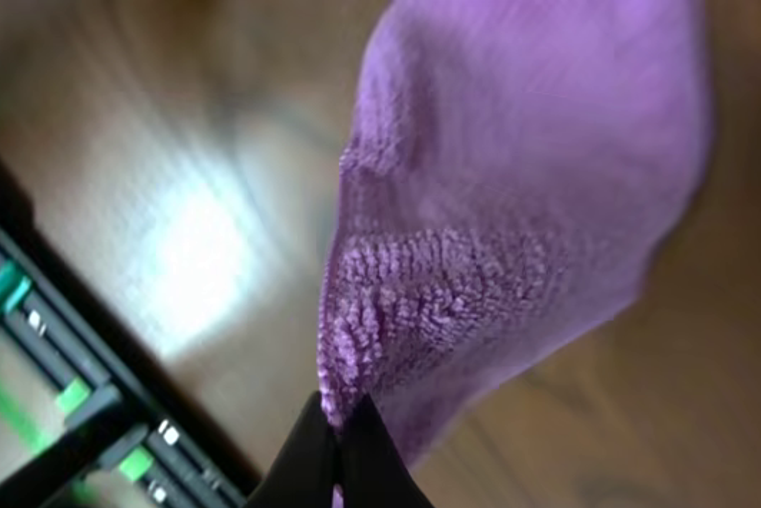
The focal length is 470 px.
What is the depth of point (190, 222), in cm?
30.3
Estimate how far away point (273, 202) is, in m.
0.291
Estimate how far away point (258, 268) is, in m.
0.300
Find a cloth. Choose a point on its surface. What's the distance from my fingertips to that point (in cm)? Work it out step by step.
Where the fingertips would meet: pixel (333, 426), depth ≈ 9.5 cm
Cloth: pixel (525, 159), depth ≈ 25.0 cm
Ahead = object depth - fingertip depth = 25.0 - 9.5 = 15.5 cm
Right of the fingertips ≈ 10.3 cm
Down from the fingertips ≈ -8.7 cm
Straight-line distance = √(ahead² + right² + down²) = √(15.5² + 10.3² + (-8.7)²) = 20.5 cm
